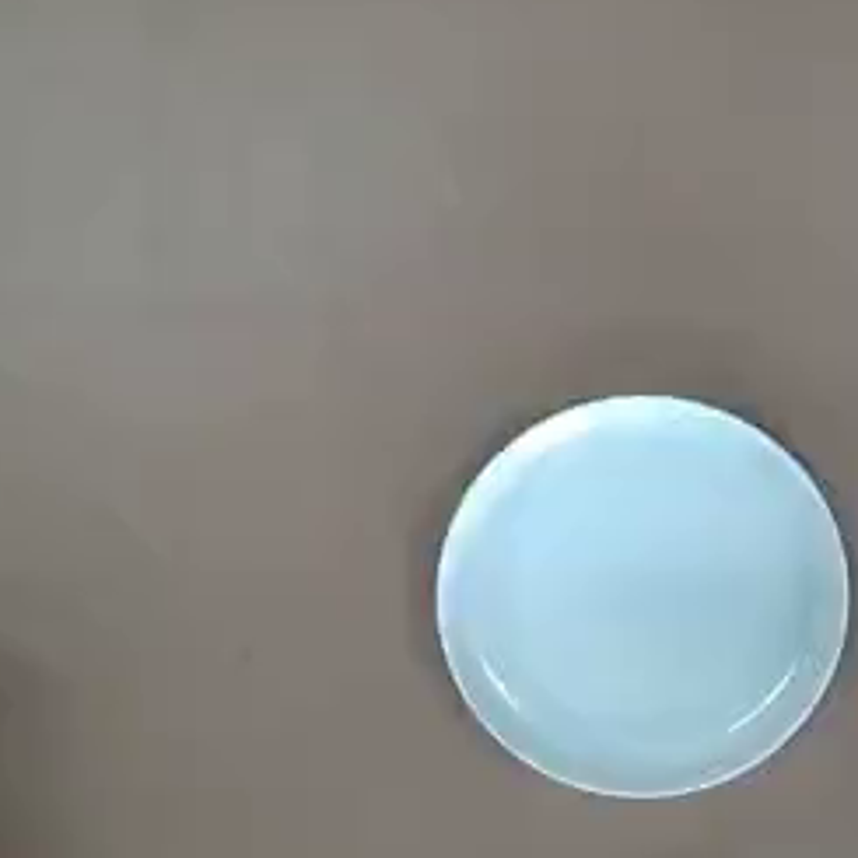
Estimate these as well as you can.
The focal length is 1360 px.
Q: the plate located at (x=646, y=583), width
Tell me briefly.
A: Around 18.3 centimetres, I'd say.
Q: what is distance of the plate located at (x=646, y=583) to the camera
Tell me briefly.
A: I'd say 62.0 centimetres.
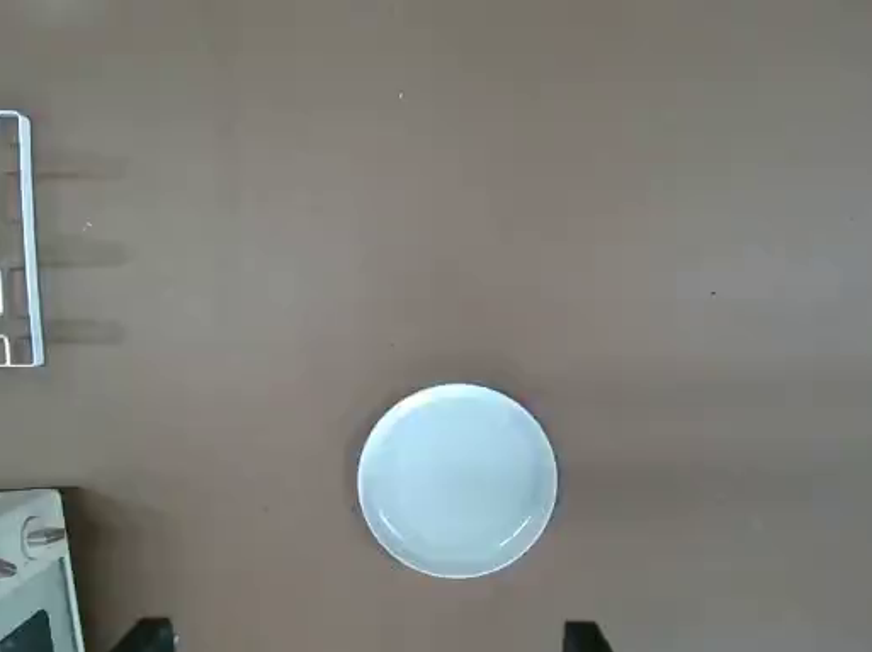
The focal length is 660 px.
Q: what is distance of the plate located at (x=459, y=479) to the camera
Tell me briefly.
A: I'd say 62.2 centimetres.
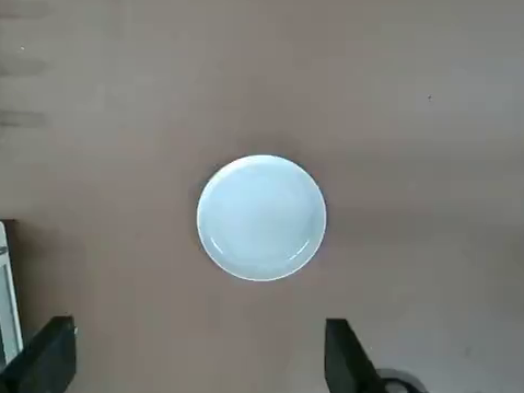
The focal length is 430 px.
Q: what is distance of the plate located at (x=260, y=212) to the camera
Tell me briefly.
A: I'd say 61.7 centimetres.
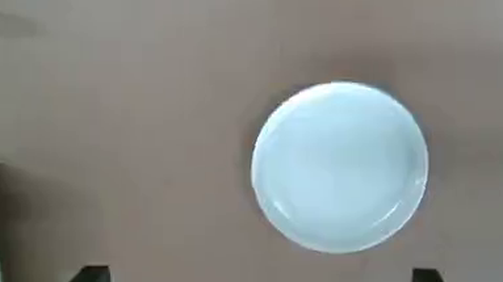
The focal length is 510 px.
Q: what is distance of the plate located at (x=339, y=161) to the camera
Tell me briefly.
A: I'd say 54.3 centimetres.
